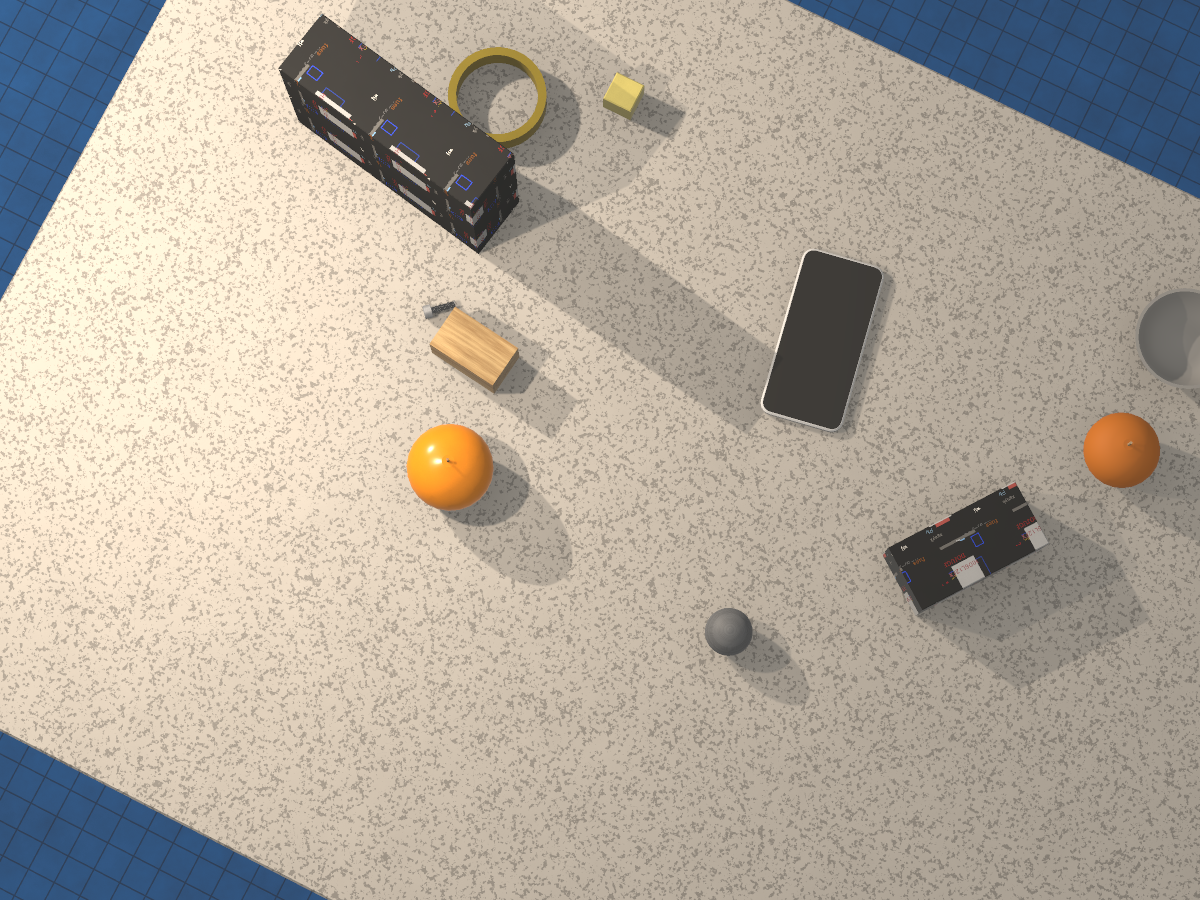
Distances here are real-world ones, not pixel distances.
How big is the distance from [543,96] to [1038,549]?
0.614m

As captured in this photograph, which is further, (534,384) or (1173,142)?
(1173,142)

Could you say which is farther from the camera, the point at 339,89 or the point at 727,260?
the point at 727,260

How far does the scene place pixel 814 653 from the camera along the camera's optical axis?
2.350 m

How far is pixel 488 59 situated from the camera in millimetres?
2425

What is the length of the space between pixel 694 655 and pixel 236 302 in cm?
53.2

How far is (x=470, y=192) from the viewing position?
2249 mm

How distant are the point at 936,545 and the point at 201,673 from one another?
669 mm

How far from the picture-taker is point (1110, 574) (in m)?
2.363

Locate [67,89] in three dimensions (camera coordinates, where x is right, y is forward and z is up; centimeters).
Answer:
(-68.4, 334.4, 46.3)

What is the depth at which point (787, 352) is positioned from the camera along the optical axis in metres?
2.387

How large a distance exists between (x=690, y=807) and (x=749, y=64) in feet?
2.272

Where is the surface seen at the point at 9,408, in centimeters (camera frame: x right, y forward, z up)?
(-54.1, 238.4, 3.8)

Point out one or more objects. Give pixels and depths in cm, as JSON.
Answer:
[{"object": "bolt", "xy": [436, 309], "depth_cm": 239.2}]

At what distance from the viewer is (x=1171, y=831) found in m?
2.326

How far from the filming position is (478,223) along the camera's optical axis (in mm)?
2316

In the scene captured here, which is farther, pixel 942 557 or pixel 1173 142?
pixel 1173 142

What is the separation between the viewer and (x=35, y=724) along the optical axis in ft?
7.669
